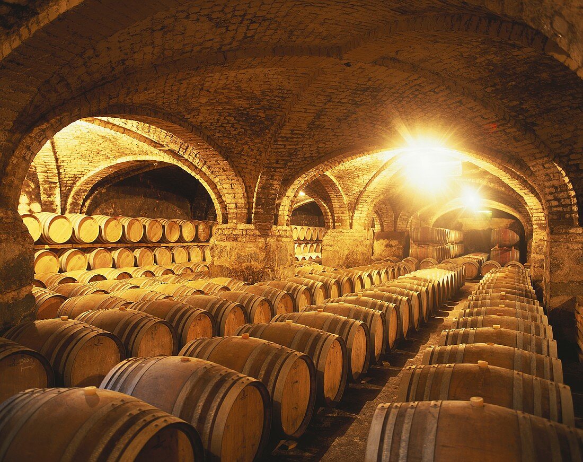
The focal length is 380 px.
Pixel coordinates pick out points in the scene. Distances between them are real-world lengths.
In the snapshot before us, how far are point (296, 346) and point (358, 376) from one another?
100cm

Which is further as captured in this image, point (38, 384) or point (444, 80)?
point (444, 80)

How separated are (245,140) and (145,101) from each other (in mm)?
2168

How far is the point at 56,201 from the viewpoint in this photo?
34.2ft

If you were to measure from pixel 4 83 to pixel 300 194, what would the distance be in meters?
13.9

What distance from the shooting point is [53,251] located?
7.48 m

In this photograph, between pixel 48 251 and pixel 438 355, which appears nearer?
pixel 438 355

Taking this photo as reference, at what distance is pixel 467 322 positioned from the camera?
395cm

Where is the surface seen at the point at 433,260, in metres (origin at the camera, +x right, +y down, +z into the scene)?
(5.27, 1.08, 14.23)

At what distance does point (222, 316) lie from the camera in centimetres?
430

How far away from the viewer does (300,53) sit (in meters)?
4.85

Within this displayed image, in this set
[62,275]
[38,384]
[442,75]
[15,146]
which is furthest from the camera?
[62,275]

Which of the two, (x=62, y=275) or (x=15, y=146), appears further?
(x=62, y=275)

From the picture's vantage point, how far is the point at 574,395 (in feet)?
12.6

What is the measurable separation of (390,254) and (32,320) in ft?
49.2

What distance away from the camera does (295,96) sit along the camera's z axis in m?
6.39

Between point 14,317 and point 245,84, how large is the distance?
14.0ft

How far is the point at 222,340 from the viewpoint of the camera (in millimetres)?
2920

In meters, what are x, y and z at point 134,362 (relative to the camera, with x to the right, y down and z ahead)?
(-1.01, 0.84, 2.45)

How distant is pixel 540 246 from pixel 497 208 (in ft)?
37.7

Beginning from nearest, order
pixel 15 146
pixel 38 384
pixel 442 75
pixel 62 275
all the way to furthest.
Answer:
1. pixel 38 384
2. pixel 15 146
3. pixel 442 75
4. pixel 62 275

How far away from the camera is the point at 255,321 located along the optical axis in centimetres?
475

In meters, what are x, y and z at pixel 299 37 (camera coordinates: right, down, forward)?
(0.10, -2.30, 4.57)
